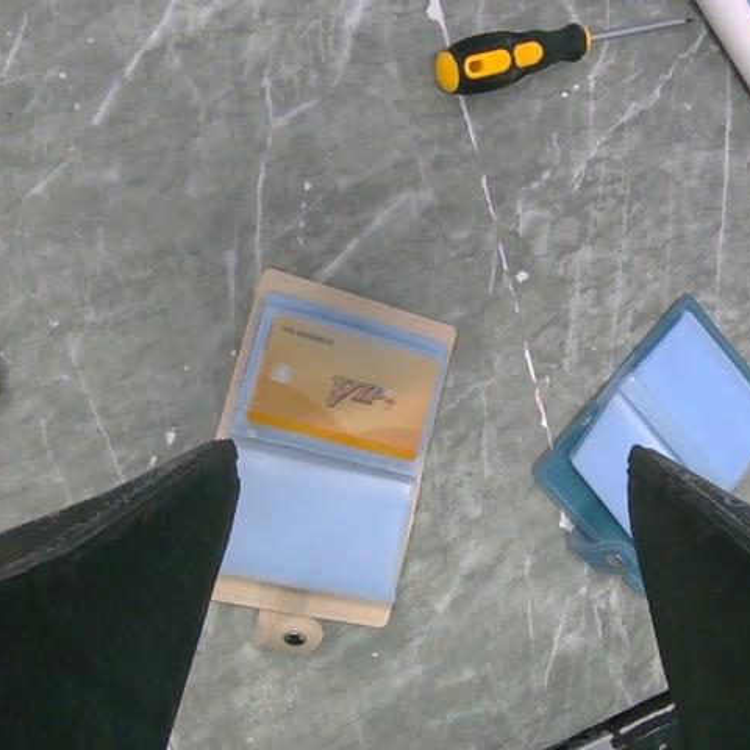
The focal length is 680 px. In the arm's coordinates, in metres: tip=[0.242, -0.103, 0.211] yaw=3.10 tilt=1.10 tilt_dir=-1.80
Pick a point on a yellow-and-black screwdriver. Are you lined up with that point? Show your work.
Yellow-and-black screwdriver: pixel (489, 58)
Going straight down, the gripper lands at: (305, 477)
Gap right in the image ≈ 0.082 m
Gap up in the image ≈ 0.226 m
Image right, in the arm's axes = (cos(yaw), sin(yaw)) = (cos(3.10), sin(3.10)) = (-0.999, 0.042)
Image up, in the arm's axes = (-sin(yaw), cos(yaw)) = (-0.042, -0.999)
Move = gap right × image right + gap up × image up = 0.082 × (-0.999, 0.042) + 0.226 × (-0.042, -0.999) = (-0.091, -0.222) m
Target = tip + move = (0.242, -0.103) + (-0.091, -0.222) = (0.151, -0.325) m
Distance to move = √((-0.091)² + (-0.222)²) = 0.240 m
Lined up (within 0.02 m)? 0.240 ≥ 0.02, so no
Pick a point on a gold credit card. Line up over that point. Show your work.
Gold credit card: pixel (346, 386)
Going straight down, the gripper lands at: (305, 477)
Gap right in the image ≈ 0.017 m
Gap up in the image ≈ 0.045 m
Image right, in the arm's axes = (cos(yaw), sin(yaw)) = (cos(3.10), sin(3.10)) = (-0.999, 0.042)
Image up, in the arm's axes = (-sin(yaw), cos(yaw)) = (-0.042, -0.999)
Move = gap right × image right + gap up × image up = 0.017 × (-0.999, 0.042) + 0.045 × (-0.042, -0.999) = (-0.019, -0.044) m
Target = tip + move = (0.242, -0.103) + (-0.019, -0.044) = (0.223, -0.147) m
Distance to move = √((-0.019)² + (-0.044)²) = 0.048 m
Lined up before moving (within 0.02 m)? 0.048 ≥ 0.02, so no
